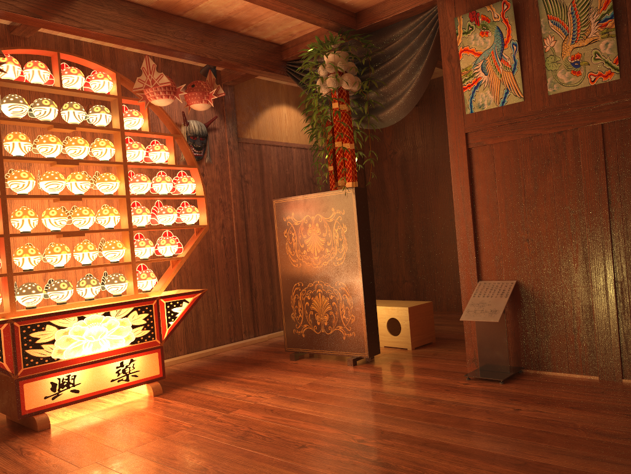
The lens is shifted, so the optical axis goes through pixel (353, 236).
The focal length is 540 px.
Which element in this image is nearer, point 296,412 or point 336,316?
point 296,412

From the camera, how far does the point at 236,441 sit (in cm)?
255

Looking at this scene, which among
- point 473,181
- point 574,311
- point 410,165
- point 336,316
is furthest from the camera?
point 410,165

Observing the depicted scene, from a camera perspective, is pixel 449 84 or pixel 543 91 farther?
pixel 449 84

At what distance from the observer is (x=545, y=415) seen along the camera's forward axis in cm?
256

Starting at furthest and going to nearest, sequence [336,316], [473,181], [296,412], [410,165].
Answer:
[410,165] > [336,316] > [473,181] > [296,412]

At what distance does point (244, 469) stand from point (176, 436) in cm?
63

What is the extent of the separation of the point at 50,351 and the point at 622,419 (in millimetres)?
2990

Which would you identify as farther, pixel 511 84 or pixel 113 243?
pixel 113 243

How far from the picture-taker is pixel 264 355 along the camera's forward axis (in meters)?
4.46

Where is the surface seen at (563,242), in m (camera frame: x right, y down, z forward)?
(1.21, 0.03, 3.13)

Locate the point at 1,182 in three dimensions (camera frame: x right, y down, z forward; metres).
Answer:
(-1.97, -0.31, 3.05)

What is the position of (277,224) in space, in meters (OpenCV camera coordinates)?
(-0.59, -0.10, 4.26)

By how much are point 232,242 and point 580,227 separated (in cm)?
308

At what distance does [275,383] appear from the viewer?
354 centimetres

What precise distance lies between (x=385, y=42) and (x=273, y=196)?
6.76 ft

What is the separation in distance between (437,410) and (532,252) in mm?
1130

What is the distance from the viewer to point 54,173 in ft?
10.8

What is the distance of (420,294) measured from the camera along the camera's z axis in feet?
20.2

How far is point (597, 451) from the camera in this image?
6.96 ft

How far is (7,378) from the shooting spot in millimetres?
3008

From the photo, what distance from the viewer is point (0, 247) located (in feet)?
10.1

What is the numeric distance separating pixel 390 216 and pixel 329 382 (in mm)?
3209
